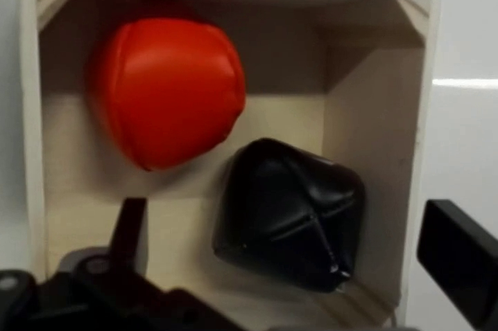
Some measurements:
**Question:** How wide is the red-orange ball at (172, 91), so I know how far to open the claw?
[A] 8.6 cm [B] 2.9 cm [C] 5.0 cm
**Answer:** C

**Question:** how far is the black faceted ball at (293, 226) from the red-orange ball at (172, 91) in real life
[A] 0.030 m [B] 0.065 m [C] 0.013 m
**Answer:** B

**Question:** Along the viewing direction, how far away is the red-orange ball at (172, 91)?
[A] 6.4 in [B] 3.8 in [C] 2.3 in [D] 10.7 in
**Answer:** A

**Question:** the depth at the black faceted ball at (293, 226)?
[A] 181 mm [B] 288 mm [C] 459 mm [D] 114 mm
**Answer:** A

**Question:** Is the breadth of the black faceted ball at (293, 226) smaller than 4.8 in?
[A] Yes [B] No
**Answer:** A

